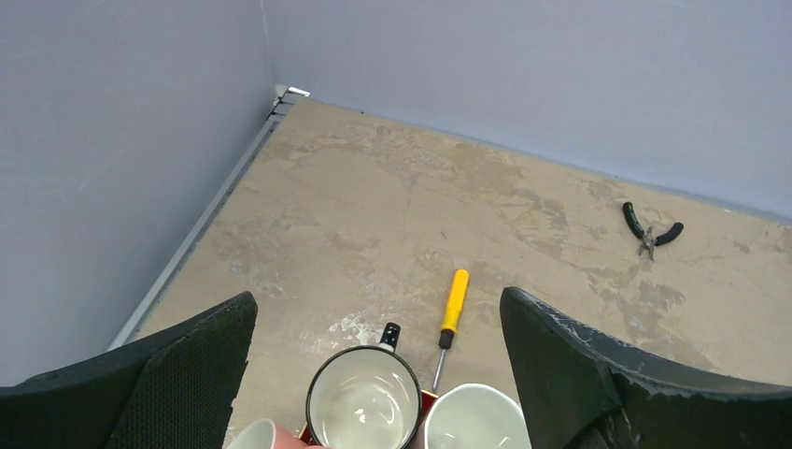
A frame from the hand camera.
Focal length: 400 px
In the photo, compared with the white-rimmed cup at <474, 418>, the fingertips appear higher.
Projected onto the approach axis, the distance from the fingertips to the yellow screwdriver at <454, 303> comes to 0.162m.
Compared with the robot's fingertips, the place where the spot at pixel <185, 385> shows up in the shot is lower.
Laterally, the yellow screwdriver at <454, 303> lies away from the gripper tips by 0.067m to the right.
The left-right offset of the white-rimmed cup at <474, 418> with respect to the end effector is 0.066m to the right.
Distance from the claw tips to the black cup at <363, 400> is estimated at 0.242m.
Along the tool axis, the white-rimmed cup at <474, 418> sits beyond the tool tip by 0.021m.
